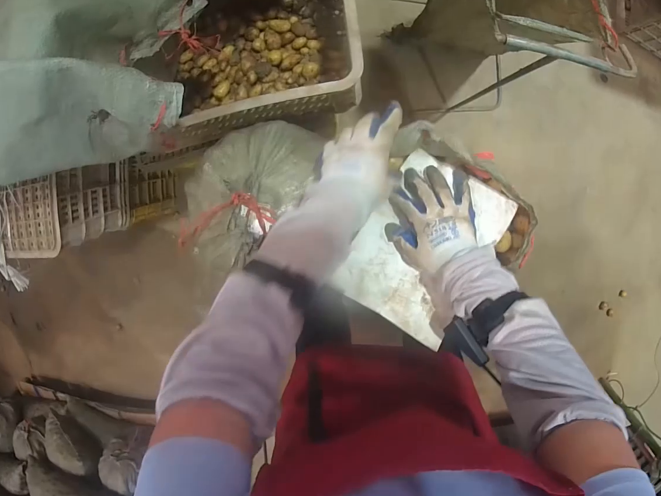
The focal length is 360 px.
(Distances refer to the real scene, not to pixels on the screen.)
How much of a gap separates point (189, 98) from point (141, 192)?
1.139 feet

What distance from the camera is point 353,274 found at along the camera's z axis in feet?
1.614

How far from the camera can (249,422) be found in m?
0.244

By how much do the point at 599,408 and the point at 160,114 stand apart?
527 mm

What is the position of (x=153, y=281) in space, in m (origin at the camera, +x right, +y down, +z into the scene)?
(-0.681, 0.108, 1.251)

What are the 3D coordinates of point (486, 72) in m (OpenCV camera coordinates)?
(0.476, -0.584, 0.980)

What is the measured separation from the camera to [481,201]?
0.475 metres

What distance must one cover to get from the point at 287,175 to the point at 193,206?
0.153 metres

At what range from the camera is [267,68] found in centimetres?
67.9

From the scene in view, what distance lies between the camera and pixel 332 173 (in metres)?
0.406

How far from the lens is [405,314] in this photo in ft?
1.556

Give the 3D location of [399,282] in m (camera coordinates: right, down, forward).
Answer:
(0.097, 0.048, 0.497)

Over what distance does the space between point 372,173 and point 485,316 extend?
21.2 centimetres

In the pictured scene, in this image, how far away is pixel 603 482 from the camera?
0.165 m

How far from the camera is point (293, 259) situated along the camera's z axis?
338 mm

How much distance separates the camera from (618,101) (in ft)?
3.045
